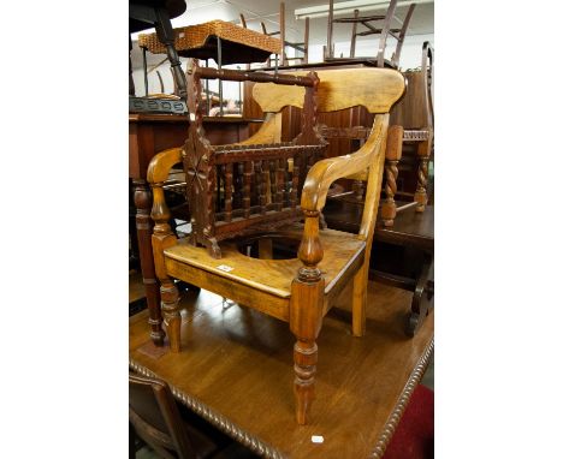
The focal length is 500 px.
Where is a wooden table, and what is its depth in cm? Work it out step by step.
Position in the image: (138, 161)
Edge pixels: (153, 339), (179, 115)
Size in the image = √((179 − 153)² + (339 − 115)²) = 226 px
Real size ≈ 76.7 cm
Distance = focal length × real size / size in the image = 500 × 76.7 / 226 = 169.7 cm
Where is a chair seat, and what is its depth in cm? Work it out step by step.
Position in the image: (272, 269)
Edge pixels: (166, 264), (361, 257)
Size in the image = √((361 − 166)² + (264 − 257)²) = 195 px
Real size ≈ 58.0 cm
Distance = focal length × real size / size in the image = 500 × 58.0 / 195 = 148.7 cm
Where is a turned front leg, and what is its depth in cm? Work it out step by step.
Position in the image: (307, 316)
Edge pixels: (302, 422), (309, 210)
Size in the image = √((309 − 302)² + (422 − 210)²) = 212 px
Real size ≈ 54.2 cm
Distance = focal length × real size / size in the image = 500 × 54.2 / 212 = 127.8 cm
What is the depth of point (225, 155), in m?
1.453
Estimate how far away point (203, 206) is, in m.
1.495
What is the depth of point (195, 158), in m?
1.464
